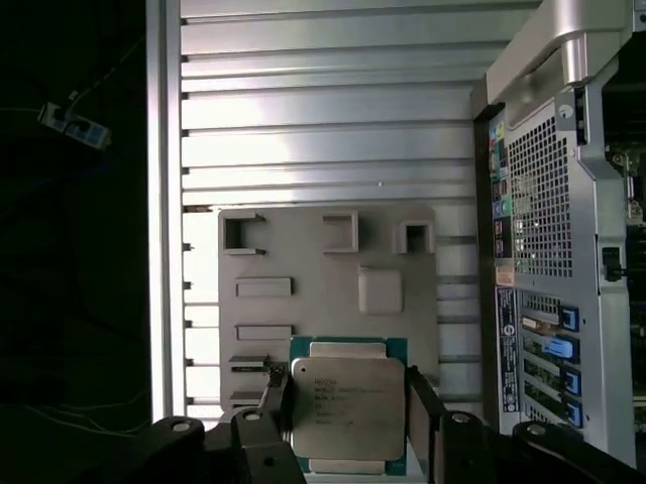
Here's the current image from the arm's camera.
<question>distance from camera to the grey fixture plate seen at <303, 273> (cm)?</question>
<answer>About 40.0 cm.</answer>
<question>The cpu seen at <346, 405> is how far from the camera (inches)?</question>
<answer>About 5.8 in.</answer>
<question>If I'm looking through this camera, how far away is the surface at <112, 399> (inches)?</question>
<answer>About 49.4 in.</answer>
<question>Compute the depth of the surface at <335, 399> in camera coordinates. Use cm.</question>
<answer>About 14.7 cm.</answer>
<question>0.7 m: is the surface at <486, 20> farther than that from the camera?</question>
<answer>No.</answer>
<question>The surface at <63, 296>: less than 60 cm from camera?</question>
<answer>No.</answer>
